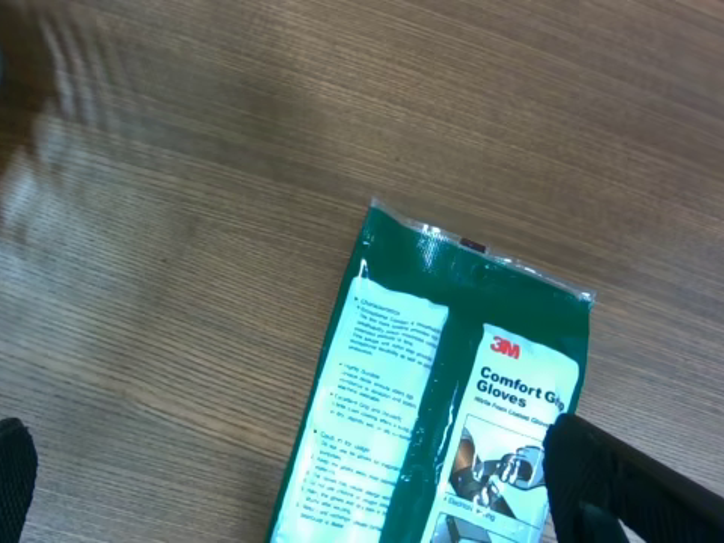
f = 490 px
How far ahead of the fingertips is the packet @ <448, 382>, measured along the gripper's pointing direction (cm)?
12.1 cm

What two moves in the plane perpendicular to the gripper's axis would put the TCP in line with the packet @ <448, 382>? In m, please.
right by 0.077 m, down by 0.082 m

